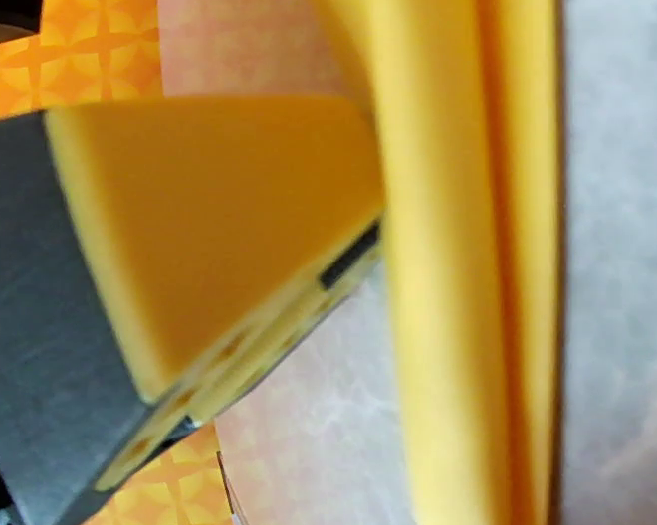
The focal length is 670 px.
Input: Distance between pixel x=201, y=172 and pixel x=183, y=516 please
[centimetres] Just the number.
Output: 68.0
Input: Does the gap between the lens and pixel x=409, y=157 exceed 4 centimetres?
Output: Yep.
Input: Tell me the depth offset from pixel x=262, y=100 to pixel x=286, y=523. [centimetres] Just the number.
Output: 21.6
